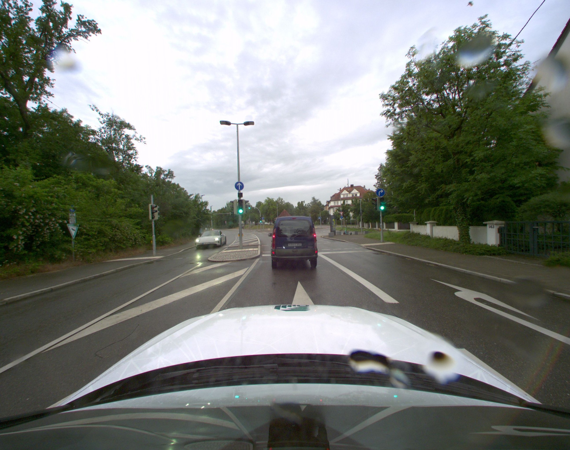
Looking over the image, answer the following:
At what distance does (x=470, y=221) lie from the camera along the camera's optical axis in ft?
32.7

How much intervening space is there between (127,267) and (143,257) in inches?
160

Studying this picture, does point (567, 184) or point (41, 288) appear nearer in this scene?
point (41, 288)

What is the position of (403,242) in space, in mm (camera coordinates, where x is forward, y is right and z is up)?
(13496, 7238, -1196)

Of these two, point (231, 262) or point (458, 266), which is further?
point (231, 262)

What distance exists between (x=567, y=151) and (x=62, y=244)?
27122 mm

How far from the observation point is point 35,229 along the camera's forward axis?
352 inches

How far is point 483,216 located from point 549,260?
379cm

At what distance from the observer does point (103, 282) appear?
697cm

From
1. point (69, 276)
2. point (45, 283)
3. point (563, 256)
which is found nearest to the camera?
point (563, 256)

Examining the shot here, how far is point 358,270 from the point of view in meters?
6.81

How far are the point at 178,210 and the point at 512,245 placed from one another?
24.8 m

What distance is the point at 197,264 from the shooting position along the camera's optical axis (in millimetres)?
9280

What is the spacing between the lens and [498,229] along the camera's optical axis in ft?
27.4

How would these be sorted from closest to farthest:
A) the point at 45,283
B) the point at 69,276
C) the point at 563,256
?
the point at 563,256 < the point at 45,283 < the point at 69,276

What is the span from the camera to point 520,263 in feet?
21.6

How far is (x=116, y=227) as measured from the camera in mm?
13740

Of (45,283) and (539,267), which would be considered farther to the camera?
(45,283)

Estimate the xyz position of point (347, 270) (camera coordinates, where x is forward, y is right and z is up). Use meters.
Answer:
(6.99, 1.92, -1.51)

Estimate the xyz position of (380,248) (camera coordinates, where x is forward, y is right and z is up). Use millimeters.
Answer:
(11761, 5049, -1332)

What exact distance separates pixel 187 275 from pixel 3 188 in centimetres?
836

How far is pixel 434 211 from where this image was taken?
12779 mm

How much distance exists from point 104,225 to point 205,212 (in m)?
25.4
